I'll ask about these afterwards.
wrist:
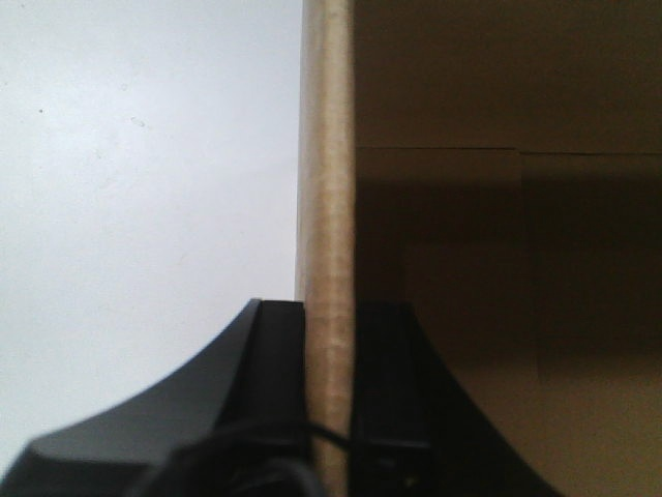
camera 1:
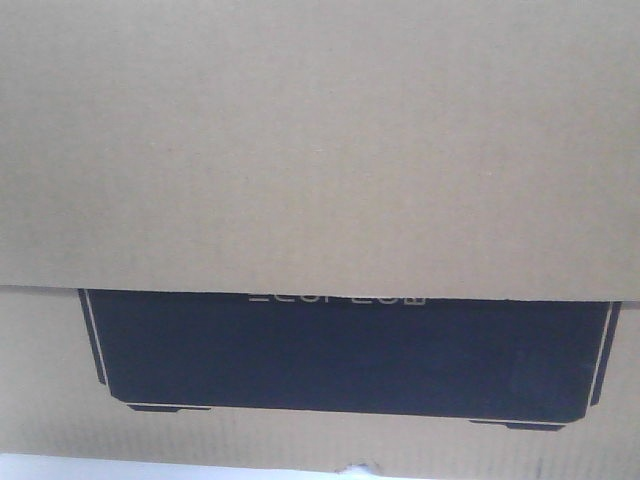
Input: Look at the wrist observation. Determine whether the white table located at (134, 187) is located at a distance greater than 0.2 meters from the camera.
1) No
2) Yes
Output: 2) Yes
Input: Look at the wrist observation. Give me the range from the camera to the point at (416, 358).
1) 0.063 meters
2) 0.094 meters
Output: 2) 0.094 meters
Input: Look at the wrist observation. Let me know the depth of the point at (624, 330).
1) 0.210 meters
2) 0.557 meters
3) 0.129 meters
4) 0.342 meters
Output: 4) 0.342 meters
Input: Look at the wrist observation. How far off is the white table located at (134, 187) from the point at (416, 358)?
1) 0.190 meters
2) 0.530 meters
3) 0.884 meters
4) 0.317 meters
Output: 4) 0.317 meters
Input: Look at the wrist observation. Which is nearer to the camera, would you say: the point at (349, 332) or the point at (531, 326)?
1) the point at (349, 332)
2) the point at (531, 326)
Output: 1) the point at (349, 332)
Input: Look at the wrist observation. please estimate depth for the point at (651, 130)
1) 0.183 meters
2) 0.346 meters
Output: 2) 0.346 meters
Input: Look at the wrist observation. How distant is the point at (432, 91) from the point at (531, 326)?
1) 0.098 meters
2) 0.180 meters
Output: 2) 0.180 meters
